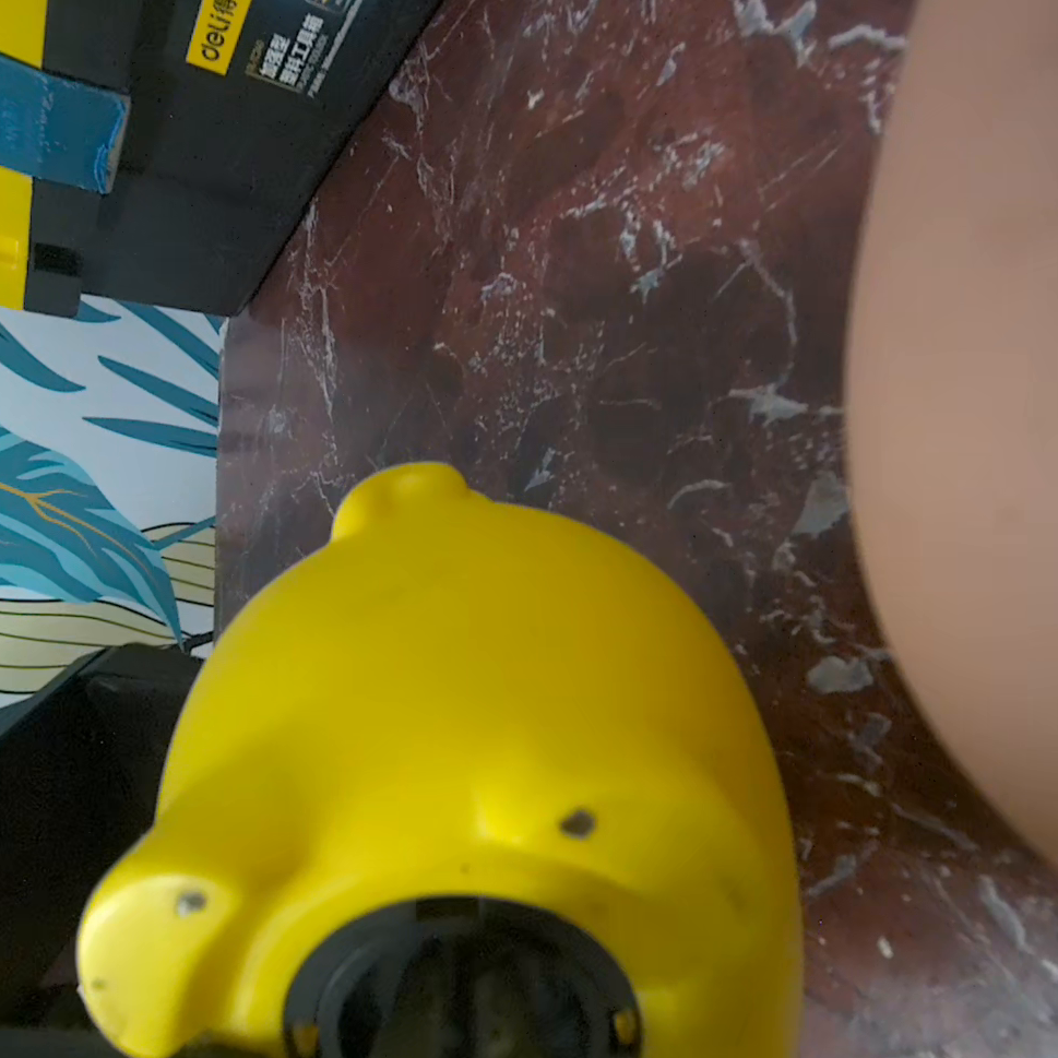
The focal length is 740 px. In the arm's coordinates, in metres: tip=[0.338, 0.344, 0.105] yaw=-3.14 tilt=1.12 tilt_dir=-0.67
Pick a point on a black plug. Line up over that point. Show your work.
Black plug: at (591, 973)
Spot straight below the gripper: (861, 892)
Gap right in the image ≈ 0.020 m, ignoring height (the point only appears left of the landing spot because of the viewpoint)
Gap up in the image ≈ 0.008 m, ignoring height (the point only appears below the landing spot because of the viewpoint)
Image right, in the arm's axes = (cos(yaw), sin(yaw)) = (cos(-3.14), sin(-3.14)) = (-1.000, -0.002)
Image up, in the arm's axes = (-sin(yaw), cos(yaw)) = (0.002, -1.000)
Move = gap right × image right + gap up × image up = 0.020 × (-1.000, -0.002) + 0.008 × (0.002, -1.000) = (-0.020, -0.008) m
Target = tip + move = (0.338, 0.344) + (-0.020, -0.008) = (0.318, 0.336) m
Length of the move = √((-0.020)² + (-0.008)²) = 0.022 m
Already lined up (within 0.02 m)? 0.022 ≥ 0.02, so no
